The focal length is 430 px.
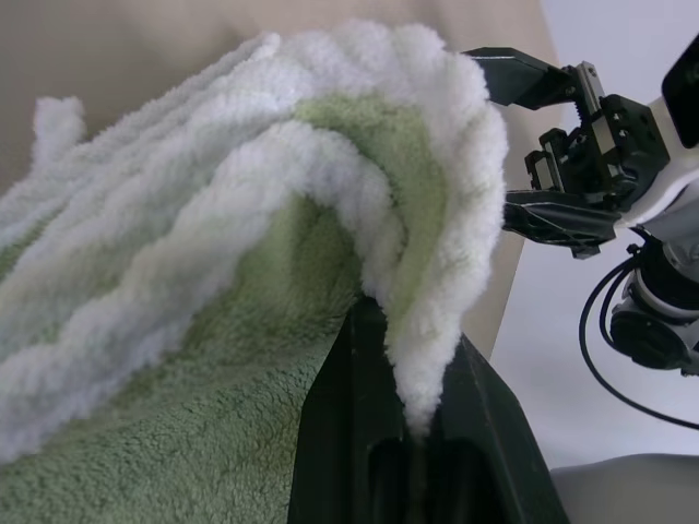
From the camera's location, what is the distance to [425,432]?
0.201 ft

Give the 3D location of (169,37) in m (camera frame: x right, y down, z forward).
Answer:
(-0.059, -0.075, 0.140)

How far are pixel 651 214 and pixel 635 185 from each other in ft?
0.091

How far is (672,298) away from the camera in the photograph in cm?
31.3

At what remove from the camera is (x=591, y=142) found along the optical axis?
200mm

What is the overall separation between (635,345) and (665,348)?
0.022 metres

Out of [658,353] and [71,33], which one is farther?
[658,353]

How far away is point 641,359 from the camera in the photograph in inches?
13.65

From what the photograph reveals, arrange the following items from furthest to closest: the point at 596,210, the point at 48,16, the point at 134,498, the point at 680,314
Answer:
the point at 680,314 > the point at 596,210 > the point at 48,16 > the point at 134,498

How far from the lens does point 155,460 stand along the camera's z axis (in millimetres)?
83

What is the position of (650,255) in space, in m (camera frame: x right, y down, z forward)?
(0.224, -0.006, 0.317)

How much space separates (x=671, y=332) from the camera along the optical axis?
0.326 meters

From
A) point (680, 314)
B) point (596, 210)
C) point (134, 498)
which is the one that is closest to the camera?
point (134, 498)

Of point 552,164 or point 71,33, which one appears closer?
point 71,33

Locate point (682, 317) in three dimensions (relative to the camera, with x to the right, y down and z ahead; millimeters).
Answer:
(248, 40, 317)

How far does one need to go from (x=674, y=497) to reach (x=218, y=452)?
0.972 ft

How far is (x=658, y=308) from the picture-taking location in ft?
1.066

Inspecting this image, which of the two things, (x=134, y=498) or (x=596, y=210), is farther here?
(x=596, y=210)

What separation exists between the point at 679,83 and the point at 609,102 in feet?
0.091

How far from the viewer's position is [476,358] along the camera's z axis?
0.067 m

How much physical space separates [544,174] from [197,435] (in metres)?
0.205

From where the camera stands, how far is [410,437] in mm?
61

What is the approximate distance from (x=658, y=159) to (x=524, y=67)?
7.4 centimetres
